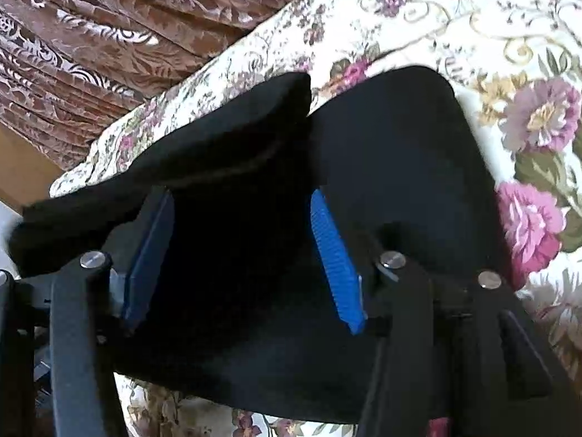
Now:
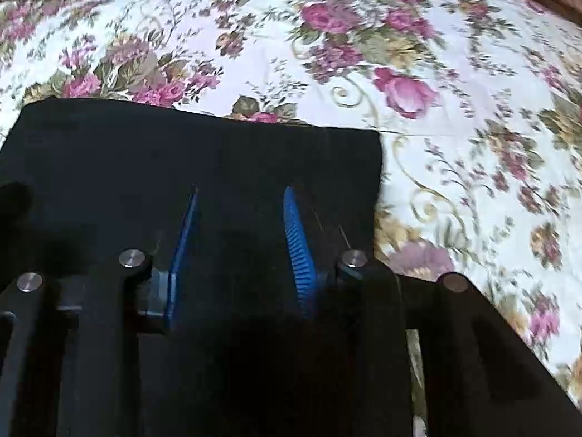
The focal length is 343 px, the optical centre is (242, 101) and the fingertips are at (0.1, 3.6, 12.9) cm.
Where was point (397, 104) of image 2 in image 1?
out of view
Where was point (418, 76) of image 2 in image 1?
out of view
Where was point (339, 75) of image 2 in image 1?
[404, 2]
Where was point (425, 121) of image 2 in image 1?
out of view
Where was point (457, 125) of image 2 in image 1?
out of view
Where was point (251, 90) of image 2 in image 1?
[340, 53]
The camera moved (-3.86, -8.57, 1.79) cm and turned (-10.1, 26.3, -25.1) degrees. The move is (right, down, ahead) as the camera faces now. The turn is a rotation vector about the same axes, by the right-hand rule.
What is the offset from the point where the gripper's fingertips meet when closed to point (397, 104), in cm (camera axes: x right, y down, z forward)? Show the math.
Match in image 1: out of view, so can't triangulate
Depth ≈ 29.6 cm
Right of the camera ≈ 14.4 cm
Down from the camera ≈ 0.3 cm
Offset = (right, down, depth) - fingertips = (14.4, 0.3, 29.6) - (0.1, 3.6, 12.9) = (14.3, -3.3, 16.7) cm
Would closing now pinch that exact spot? no
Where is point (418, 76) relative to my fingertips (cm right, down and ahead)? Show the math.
Match in image 1: out of view, so can't triangulate
Depth ≈ 31.6 cm
Right of the camera ≈ 17.9 cm
Down from the camera ≈ -2.5 cm
Offset = (right, down, depth) - fingertips = (17.9, -2.5, 31.6) - (0.1, 3.6, 12.9) = (17.8, -6.1, 18.7) cm
Would closing now pinch that exact spot? no
